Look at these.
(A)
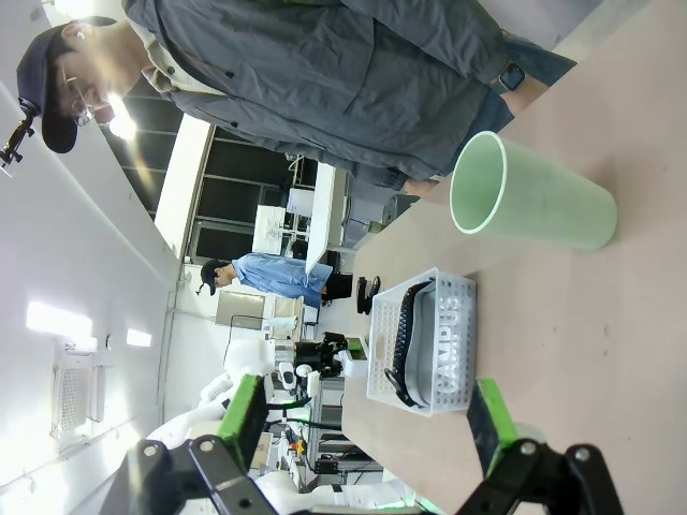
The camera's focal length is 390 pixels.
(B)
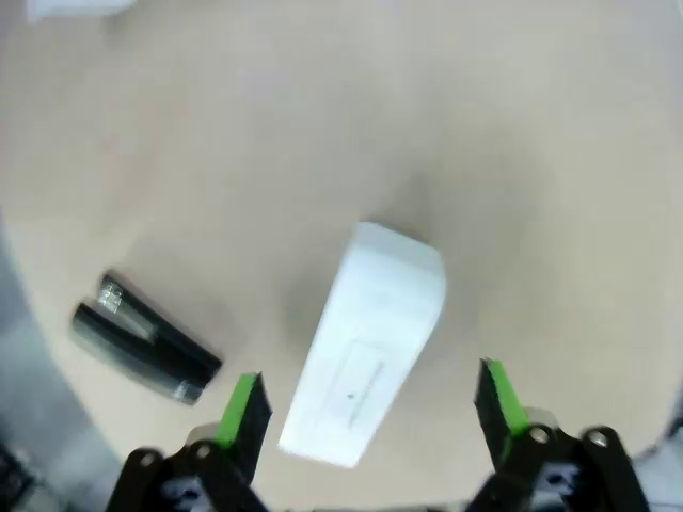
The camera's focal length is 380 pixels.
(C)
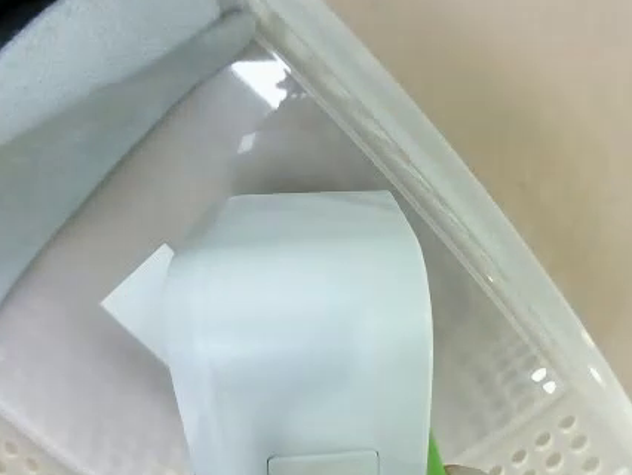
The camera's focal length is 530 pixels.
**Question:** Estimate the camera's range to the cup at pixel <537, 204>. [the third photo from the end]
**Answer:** 10.9 inches

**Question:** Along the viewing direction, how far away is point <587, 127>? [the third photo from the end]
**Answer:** 14.3 inches

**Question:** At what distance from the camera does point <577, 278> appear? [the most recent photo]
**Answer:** 7.3 inches

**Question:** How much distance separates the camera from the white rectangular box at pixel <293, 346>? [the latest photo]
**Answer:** 3.4 inches

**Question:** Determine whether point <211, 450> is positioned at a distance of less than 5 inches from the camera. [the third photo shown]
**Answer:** Yep

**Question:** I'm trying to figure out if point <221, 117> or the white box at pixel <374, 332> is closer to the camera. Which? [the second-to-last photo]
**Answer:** The white box at pixel <374, 332>

